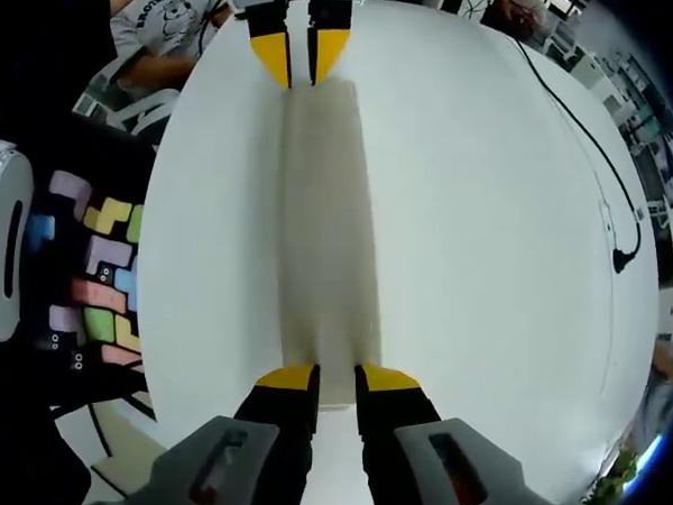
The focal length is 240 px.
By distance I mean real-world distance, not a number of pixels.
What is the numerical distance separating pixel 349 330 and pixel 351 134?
0.143m

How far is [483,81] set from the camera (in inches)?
7.87

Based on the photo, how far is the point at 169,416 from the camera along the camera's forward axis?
132 millimetres

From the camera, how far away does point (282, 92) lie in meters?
0.187

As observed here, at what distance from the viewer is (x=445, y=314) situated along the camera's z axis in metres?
0.151

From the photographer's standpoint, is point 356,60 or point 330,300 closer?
point 330,300

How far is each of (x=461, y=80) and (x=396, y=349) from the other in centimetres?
29.9

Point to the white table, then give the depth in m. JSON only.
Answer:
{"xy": [488, 269], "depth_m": 0.157}

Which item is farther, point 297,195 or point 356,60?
point 356,60

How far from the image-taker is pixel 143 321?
14.8 centimetres

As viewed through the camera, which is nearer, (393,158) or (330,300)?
(330,300)

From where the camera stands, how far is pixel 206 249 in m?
0.159

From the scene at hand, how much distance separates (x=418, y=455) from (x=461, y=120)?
0.253 meters

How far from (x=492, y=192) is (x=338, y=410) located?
0.695 ft

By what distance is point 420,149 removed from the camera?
0.175 metres

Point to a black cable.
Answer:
[611,170]

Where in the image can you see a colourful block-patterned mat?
(101,269)

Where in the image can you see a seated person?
(163, 24)

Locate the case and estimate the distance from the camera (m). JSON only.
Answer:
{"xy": [325, 237], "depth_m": 0.150}

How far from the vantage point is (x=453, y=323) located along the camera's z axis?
150 millimetres

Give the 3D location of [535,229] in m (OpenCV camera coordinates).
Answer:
(0.187, -0.023, 0.163)

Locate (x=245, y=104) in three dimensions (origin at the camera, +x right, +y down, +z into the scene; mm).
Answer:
(-89, -144, 185)
